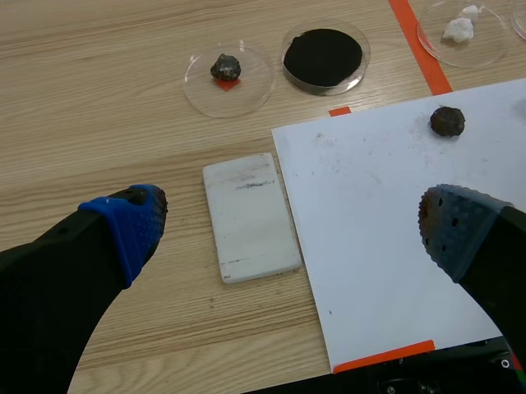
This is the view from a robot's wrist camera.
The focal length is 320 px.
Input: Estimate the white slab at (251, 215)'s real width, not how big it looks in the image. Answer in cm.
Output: 6.3
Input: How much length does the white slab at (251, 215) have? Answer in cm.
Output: 10.2
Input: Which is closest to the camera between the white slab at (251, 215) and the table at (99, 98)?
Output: white slab
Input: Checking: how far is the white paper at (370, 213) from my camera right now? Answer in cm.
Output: 26.8
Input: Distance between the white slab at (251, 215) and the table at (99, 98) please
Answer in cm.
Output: 20.4
